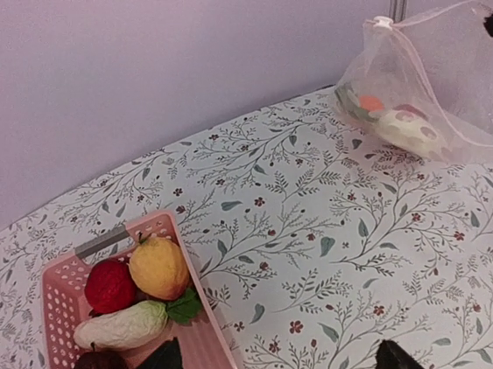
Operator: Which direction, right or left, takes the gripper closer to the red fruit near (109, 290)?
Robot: left
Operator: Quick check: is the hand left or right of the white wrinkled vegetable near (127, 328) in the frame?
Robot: right
